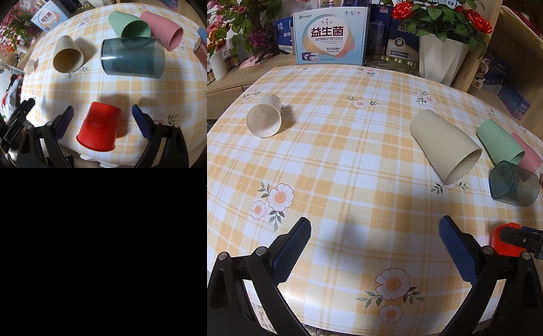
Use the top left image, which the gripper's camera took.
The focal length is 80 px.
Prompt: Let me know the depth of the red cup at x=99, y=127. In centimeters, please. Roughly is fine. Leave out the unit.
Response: 9

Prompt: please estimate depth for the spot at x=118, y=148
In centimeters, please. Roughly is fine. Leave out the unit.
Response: 12

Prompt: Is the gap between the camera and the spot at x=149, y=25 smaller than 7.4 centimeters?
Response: Nope.

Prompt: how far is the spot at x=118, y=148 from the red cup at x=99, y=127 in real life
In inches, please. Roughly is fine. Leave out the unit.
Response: 3

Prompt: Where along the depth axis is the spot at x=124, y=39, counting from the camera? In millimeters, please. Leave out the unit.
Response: 102

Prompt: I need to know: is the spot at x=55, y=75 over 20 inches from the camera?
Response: Nope.

